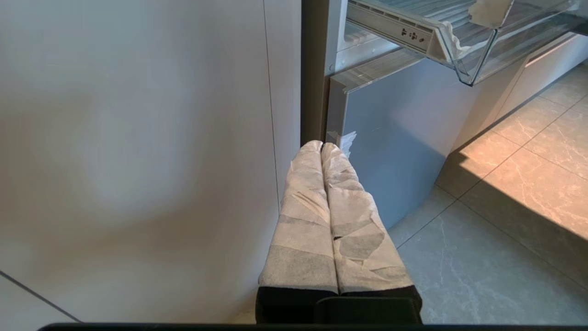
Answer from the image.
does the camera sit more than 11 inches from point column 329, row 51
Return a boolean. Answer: true
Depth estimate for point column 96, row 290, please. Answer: about 21.8 inches
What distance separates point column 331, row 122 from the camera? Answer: about 23.4 inches
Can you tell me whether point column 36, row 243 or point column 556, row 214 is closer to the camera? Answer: point column 36, row 243
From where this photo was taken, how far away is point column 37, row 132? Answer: about 13.7 inches
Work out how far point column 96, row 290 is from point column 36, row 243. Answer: about 6.7 inches
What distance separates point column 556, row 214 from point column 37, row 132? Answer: about 67.1 inches
